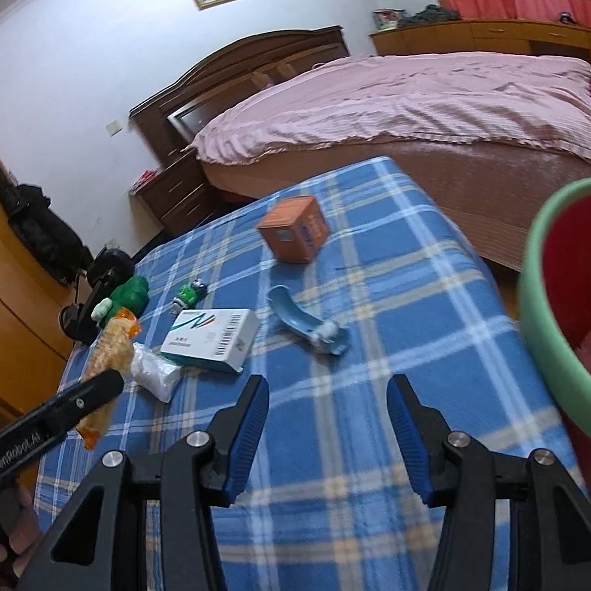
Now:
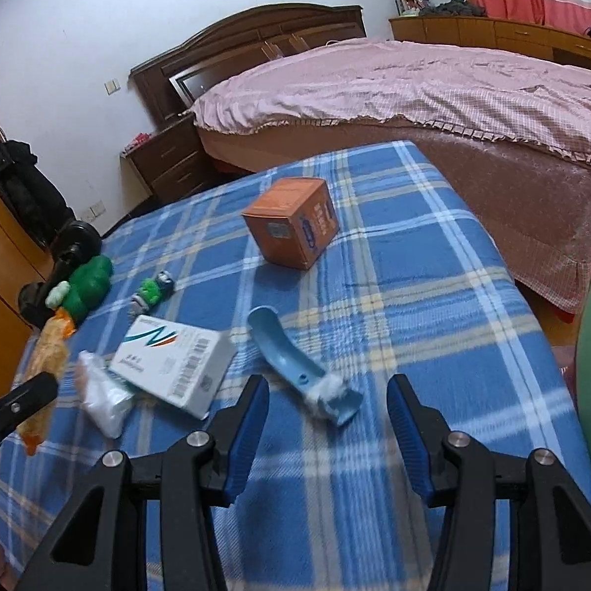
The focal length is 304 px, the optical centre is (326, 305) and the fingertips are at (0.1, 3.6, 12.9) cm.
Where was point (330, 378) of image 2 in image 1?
[328, 324]
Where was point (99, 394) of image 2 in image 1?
[153, 368]
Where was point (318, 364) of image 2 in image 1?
[320, 320]
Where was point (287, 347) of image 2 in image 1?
[298, 313]
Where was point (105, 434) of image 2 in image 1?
[159, 399]
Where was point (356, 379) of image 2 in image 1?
[346, 325]
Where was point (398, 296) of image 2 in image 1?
[375, 271]
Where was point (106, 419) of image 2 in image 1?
[160, 386]
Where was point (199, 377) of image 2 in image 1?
[235, 340]
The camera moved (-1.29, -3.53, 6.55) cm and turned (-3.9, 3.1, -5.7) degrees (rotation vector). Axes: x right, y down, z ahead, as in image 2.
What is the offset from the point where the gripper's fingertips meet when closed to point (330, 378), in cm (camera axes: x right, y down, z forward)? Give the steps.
In image 1: (328, 324)
Lens distortion: small
Corrected for the turn = (328, 324) rotated by (3.9, -3.1, 5.7) degrees = (311, 303)
Parallax in y = 303 − 378 = -75 px
Pixels from centre = 303 − 305 = -2 px
Depth = (focal length × move down − pixels from centre × move ahead) / parallax = (304 × (-3.53) − (-2) × 6.55) / (-75) = (-1073.12 − (-13.1)) / (-75) = -1060.02 / (-75) = 14.1 cm
Right of the camera = (x − centre x) × depth / focal length = (330 − 326) × 14.1 / 304 = 0.2 cm
Down from the camera = (y − centre y) × depth / focal length = (378 − 305) × 14.1 / 304 = 3.4 cm
From the fingertips = (right, down, depth) − fingertips = (0.2, 3.4, 14.1) − (0.1, 3.6, 12.9) = (0.1, -0.2, 1.2) cm
Between the fingers? maybe
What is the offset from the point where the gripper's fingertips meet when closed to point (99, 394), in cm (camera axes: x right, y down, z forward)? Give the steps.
In image 1: (153, 368)
Lens distortion: too large to triangulate
Estimated depth ≈ 15.1 cm
Right of the camera ≈ -14.8 cm
Down from the camera ≈ 5.8 cm
From the fingertips = (right, down, depth) − fingertips = (-14.8, 5.8, 15.1) − (0.1, 3.6, 12.9) = (-14.9, 2.2, 2.2) cm
Between the fingers? no
